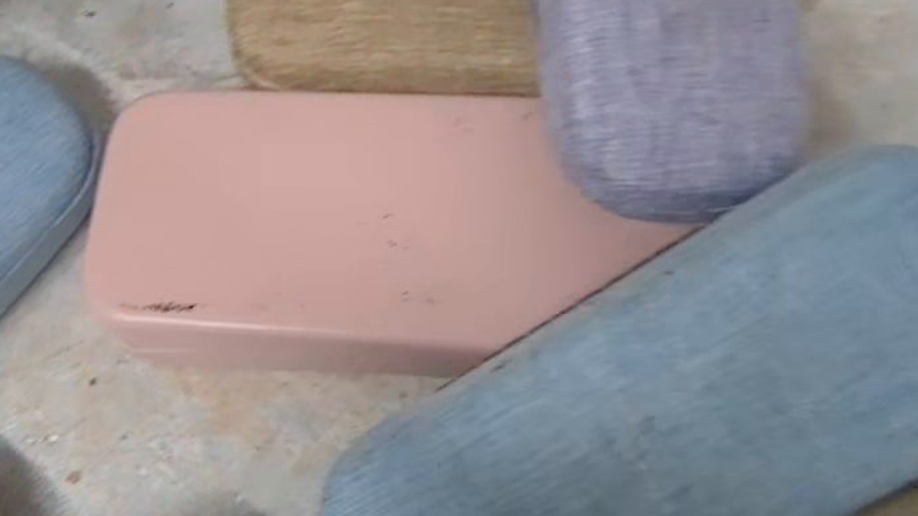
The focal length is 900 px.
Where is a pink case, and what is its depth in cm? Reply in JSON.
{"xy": [313, 228], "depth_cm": 23.9}
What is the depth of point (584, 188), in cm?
21.2
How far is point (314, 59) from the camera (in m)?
0.256
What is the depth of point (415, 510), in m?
0.200
